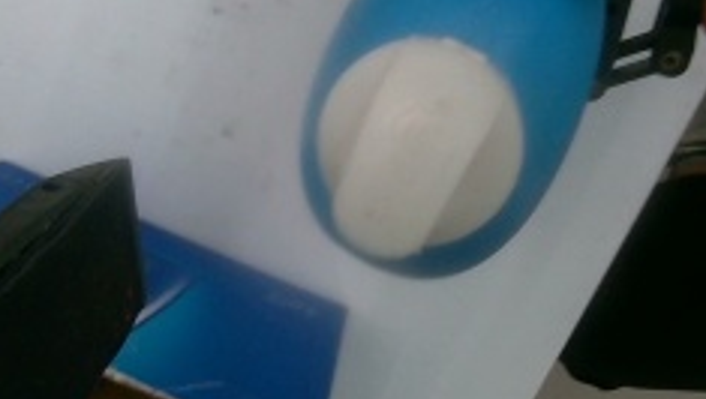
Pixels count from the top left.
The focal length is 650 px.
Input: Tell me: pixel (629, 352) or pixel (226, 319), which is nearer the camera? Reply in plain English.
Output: Pixel (226, 319) is nearer the lens.
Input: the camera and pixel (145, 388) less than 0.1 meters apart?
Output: no
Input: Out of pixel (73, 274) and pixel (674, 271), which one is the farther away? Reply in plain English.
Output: Farther: pixel (674, 271)
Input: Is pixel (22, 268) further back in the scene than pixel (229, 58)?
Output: no
